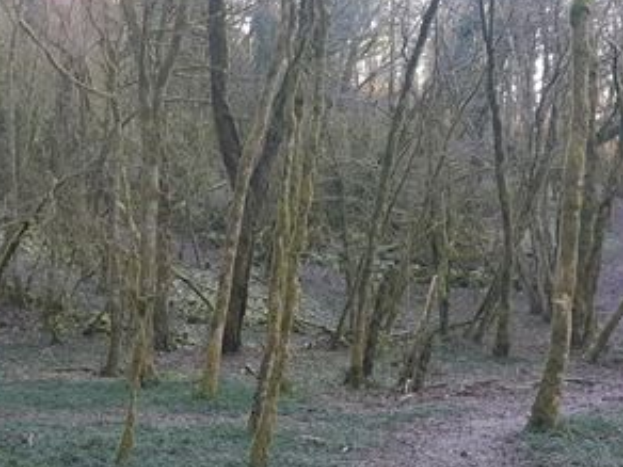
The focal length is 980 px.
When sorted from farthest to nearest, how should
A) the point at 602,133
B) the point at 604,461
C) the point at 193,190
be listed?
1. the point at 193,190
2. the point at 602,133
3. the point at 604,461

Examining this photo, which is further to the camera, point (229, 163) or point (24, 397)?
point (229, 163)

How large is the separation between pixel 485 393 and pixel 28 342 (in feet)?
28.7

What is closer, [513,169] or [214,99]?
[214,99]

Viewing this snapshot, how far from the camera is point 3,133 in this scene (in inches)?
887

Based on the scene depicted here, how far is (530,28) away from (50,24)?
12.1 m

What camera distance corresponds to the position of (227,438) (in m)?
10.7

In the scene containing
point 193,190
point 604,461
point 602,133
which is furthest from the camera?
point 193,190

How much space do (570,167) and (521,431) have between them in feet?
10.4

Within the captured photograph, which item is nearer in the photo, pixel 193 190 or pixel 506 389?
pixel 506 389

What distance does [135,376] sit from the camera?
857 cm

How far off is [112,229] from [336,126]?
12742 mm

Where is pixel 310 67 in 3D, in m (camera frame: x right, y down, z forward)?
(-0.03, -2.31, 13.66)

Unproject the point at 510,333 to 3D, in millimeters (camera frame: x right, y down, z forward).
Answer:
(4098, 2084, 20929)

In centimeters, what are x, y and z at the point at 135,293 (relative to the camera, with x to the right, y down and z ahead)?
(-249, 84, 1363)

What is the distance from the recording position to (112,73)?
15.7 meters

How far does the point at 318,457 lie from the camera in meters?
10.1

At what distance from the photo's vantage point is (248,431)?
11.2 m

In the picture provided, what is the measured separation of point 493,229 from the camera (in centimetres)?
3112

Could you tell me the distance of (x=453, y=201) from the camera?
25396mm

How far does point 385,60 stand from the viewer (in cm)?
3070

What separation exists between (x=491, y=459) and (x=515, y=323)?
47.5 ft

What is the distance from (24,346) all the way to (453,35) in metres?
14.0
